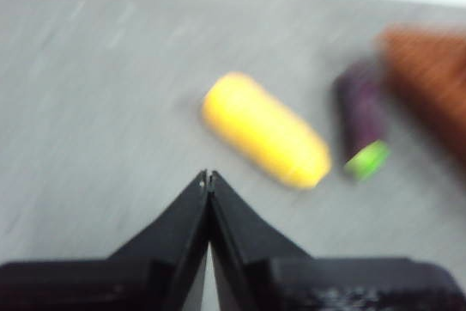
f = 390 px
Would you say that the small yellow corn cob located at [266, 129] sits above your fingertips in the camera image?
Yes.
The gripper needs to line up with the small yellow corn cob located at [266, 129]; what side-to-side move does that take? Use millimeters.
Roughly 51 millimeters to the right for the small yellow corn cob located at [266, 129].
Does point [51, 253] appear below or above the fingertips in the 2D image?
Point [51, 253] appears below the fingertips in the 2D image.
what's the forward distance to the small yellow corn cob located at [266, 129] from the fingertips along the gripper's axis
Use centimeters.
About 19.8 centimeters along the axis.
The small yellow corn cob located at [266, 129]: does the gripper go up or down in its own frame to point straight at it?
To aim directly at the small yellow corn cob located at [266, 129], the end effector must shift, in its own frame, down.
